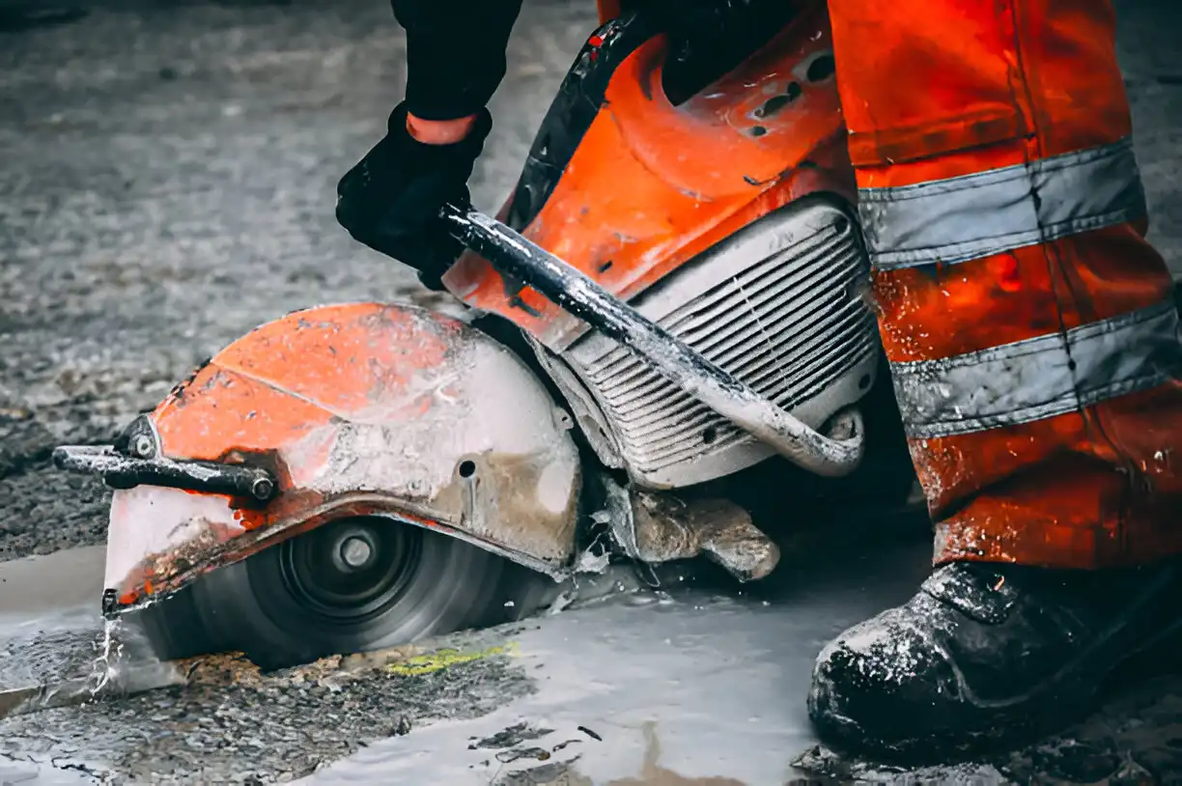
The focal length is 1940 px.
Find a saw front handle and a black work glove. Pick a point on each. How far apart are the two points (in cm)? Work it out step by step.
Saw front handle: at (661, 347), depth ≈ 141.4 cm
Black work glove: at (410, 195), depth ≈ 146.2 cm
Offset across the image ≈ 22.0 cm
Depth offset = 146.2 - 141.4 = 4.8 cm
Total distance = √(offset across the image² + depth offset²) = √(22.0² + 4.8²) = 22.5 cm
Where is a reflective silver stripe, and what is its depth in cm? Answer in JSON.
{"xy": [1000, 207], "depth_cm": 128.7}
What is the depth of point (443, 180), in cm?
147.1
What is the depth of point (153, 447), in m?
1.429
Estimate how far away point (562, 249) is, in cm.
146.9
